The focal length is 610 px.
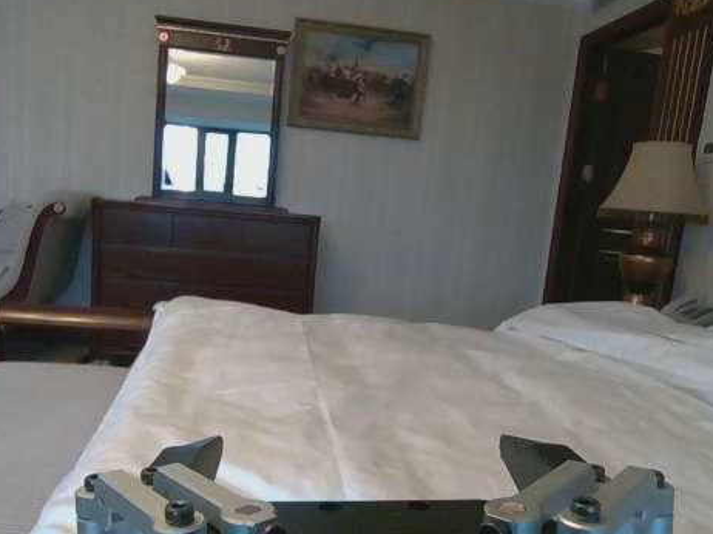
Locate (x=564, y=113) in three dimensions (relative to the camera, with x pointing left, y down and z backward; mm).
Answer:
(-1291, -952, -3922)

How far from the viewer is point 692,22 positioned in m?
2.887

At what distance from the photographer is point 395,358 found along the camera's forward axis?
1.244 metres

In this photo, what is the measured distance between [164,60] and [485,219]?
6.909ft

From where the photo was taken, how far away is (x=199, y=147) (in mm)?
3483

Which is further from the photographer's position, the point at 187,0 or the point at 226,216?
the point at 187,0

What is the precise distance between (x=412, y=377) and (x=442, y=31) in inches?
121.33

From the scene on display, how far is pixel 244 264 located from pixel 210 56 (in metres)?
1.221

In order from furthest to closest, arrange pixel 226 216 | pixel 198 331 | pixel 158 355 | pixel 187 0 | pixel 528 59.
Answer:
pixel 528 59, pixel 187 0, pixel 226 216, pixel 198 331, pixel 158 355

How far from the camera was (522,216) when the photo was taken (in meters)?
3.933

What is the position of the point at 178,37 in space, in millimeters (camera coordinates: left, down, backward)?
(979, -1253, -3381)

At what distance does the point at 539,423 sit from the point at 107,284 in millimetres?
2616

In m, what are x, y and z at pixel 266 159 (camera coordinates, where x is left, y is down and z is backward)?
(0.524, -0.616, -3.558)

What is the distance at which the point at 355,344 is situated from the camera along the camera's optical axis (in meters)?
1.337

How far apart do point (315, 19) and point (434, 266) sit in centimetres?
161.0

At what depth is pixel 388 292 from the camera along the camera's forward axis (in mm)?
3809

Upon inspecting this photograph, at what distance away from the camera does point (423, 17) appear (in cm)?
370.1

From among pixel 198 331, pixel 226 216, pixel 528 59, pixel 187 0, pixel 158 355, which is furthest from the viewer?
pixel 528 59

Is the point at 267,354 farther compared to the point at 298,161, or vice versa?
the point at 298,161

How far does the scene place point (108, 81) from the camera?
3.401m

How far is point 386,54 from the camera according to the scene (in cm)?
366.7

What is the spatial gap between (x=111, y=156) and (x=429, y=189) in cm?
187.5

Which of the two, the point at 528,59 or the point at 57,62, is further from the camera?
the point at 528,59
